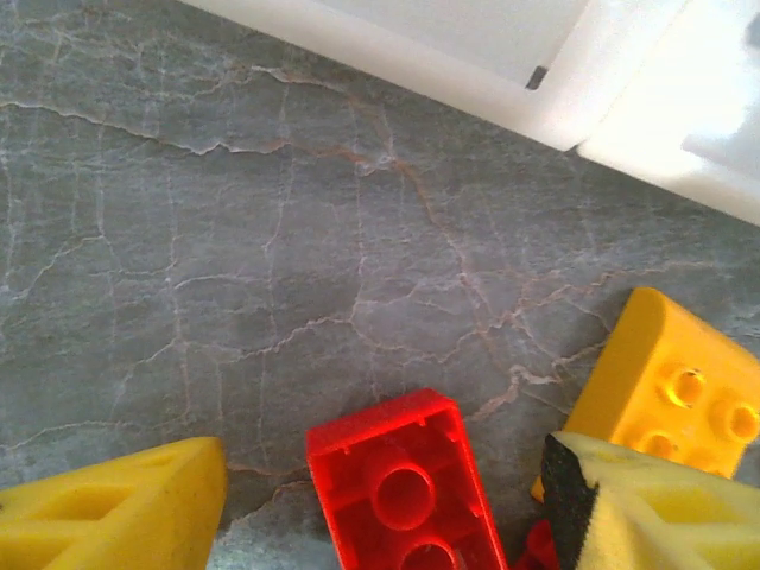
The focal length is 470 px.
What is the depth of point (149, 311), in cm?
10.9
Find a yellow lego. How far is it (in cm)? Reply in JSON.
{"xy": [671, 392], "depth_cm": 10.4}
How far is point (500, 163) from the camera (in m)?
0.126
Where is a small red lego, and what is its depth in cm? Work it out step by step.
Location: (394, 472)
Opposite edges: (327, 521), (477, 475)
Span in pixels = √((477 - 327)² + (521 - 475)²) = 157 px
True span ≈ 3.0 cm
Distance from the camera = focal length · true span / span in pixels = 470 · 3.0 / 157 = 9.0 cm
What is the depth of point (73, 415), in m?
0.105
